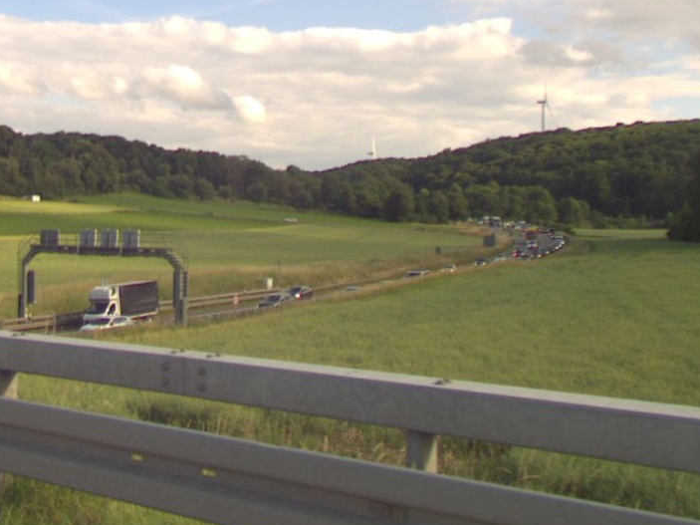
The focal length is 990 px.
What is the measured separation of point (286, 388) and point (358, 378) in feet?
13.0

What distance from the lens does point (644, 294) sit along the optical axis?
8196 cm

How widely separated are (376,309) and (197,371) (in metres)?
32.5

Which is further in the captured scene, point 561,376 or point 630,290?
point 630,290

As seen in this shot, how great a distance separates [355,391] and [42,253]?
3624 cm

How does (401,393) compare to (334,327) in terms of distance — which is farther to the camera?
(334,327)

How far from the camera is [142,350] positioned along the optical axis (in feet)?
169

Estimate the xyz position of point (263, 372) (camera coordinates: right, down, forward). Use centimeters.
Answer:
(-380, 463, 4402)

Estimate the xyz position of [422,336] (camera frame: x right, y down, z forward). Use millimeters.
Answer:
(3718, 3966, 59003)

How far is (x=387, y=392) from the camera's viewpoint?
4054 cm

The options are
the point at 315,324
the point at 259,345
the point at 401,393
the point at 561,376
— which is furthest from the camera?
the point at 315,324

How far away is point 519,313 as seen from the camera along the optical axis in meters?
71.4

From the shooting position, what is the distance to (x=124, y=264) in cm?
6567

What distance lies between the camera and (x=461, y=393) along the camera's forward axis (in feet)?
133

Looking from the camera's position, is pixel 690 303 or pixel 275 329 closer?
pixel 275 329

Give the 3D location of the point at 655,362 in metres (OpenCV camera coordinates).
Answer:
(12.42, 3.97, 47.32)

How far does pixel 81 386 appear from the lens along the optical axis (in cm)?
4109

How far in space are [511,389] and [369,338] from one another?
19.0m

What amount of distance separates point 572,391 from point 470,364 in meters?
7.89

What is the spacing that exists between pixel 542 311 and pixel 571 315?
3.89 metres

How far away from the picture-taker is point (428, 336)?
193 feet

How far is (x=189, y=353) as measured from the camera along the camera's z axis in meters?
52.2

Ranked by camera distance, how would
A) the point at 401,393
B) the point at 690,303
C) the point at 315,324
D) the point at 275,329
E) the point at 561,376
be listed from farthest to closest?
the point at 690,303 > the point at 315,324 > the point at 275,329 > the point at 561,376 > the point at 401,393
